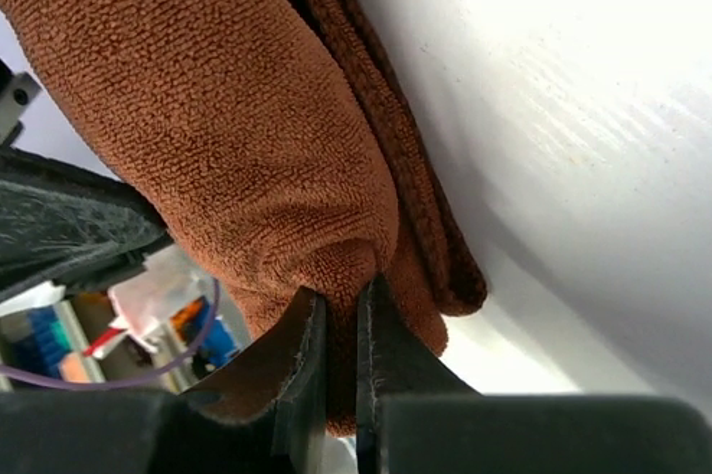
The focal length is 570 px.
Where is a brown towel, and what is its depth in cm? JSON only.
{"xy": [188, 20], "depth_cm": 10.9}
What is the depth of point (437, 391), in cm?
7.6
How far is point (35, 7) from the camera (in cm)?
11.0
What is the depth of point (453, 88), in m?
0.121
